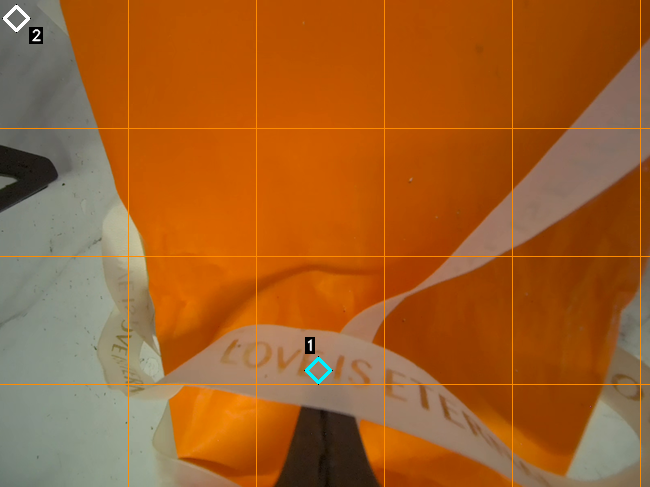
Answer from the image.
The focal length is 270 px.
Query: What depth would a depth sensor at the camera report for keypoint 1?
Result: 4 inches
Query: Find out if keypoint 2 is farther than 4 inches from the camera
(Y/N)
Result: Y
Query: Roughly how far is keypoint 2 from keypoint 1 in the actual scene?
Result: 14 inches
